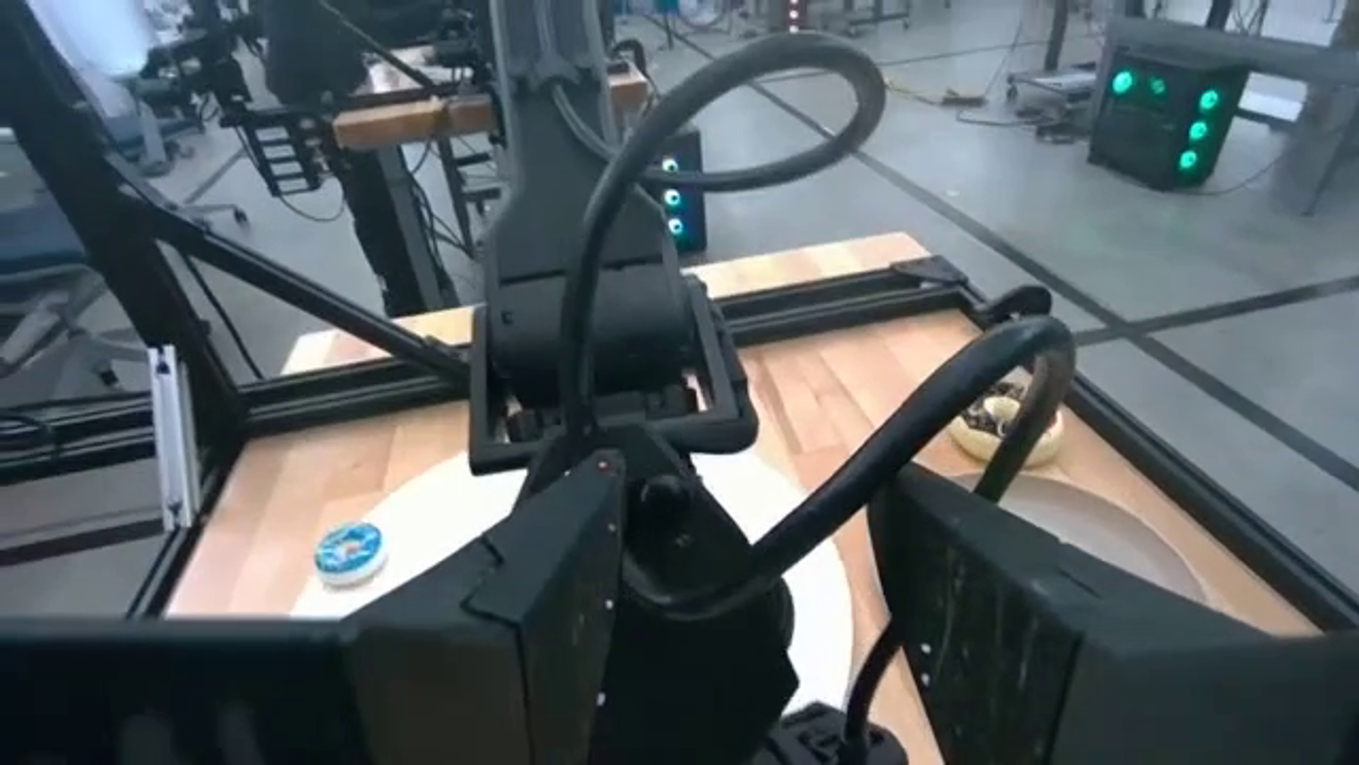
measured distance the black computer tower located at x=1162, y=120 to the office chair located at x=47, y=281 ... 460 centimetres
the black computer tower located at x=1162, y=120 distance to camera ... 318 centimetres
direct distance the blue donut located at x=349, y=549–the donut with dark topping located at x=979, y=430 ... 47 centimetres
